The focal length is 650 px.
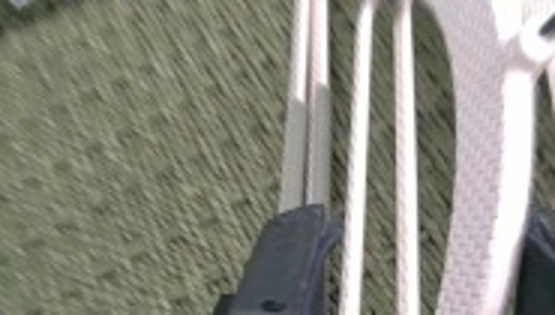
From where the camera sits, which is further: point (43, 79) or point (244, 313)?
point (43, 79)

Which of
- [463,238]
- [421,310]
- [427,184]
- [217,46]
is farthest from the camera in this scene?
[217,46]

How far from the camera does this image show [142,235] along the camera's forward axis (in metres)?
0.235

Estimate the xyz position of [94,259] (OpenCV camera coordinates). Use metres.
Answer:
(-0.063, 0.036, 0.233)

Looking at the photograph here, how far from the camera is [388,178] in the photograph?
0.232 meters

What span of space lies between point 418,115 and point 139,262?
114 millimetres

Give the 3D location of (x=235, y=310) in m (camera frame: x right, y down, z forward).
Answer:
(-0.005, 0.018, 0.077)

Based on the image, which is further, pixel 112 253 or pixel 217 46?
pixel 217 46

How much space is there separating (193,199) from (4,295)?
0.072 m

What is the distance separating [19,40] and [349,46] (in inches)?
5.57

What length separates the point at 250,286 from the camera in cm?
8.1

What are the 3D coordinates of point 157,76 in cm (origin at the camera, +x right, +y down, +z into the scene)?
(-4.7, -3.2, 27.4)

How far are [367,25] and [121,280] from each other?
138mm

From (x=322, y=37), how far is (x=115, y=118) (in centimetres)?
8.8

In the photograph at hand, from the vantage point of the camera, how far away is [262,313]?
74 millimetres

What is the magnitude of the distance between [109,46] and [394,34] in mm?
119

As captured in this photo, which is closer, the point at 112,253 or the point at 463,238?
the point at 463,238

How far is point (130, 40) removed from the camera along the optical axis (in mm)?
287

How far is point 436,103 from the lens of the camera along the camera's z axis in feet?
0.803

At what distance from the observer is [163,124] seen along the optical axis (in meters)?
0.260

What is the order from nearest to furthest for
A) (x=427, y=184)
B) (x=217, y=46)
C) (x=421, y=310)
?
(x=421, y=310), (x=427, y=184), (x=217, y=46)

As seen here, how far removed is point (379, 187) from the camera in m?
0.232

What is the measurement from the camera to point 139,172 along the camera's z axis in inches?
9.83
